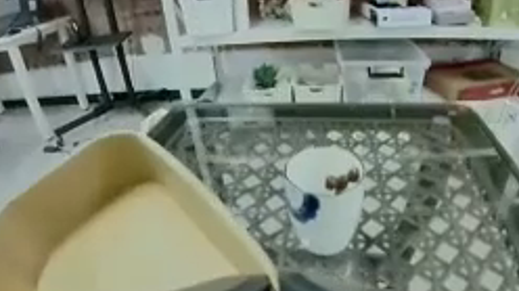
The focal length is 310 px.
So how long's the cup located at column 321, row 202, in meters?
~0.108 meters
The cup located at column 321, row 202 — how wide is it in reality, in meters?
~0.066 meters
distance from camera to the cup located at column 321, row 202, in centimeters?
~26.6 centimeters
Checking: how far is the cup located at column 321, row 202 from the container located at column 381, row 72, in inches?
~48.8 inches
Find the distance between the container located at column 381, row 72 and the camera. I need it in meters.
~1.387 meters
